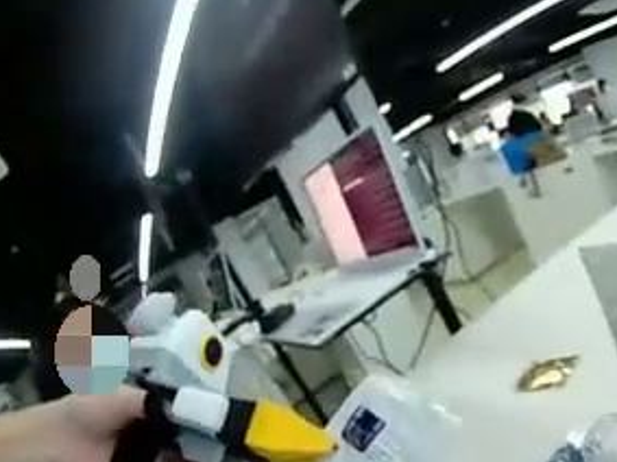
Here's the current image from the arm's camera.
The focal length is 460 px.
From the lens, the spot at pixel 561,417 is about one foot away.
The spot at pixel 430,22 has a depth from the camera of fourteen feet.
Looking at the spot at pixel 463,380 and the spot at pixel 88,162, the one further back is the spot at pixel 88,162.
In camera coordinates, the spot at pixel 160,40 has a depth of nine feet.
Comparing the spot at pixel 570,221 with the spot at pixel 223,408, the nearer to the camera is the spot at pixel 223,408.
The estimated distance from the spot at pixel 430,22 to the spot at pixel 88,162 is eleven feet.
